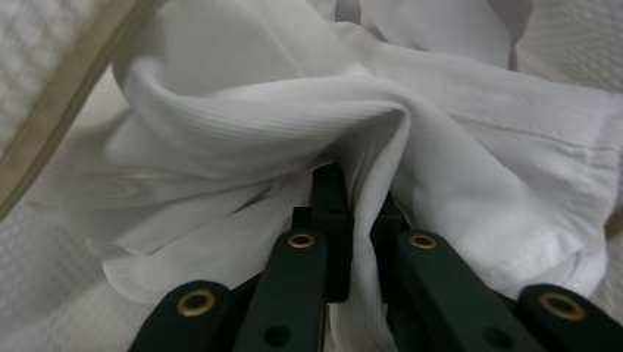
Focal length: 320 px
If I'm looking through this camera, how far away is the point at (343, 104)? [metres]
0.083 metres
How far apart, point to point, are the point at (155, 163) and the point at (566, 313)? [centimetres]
10.0 centimetres
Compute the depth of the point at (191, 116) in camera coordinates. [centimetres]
7.7 centimetres
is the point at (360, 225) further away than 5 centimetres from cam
yep
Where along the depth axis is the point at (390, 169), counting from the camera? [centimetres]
8.2 centimetres
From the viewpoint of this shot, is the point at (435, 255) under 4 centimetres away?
nope
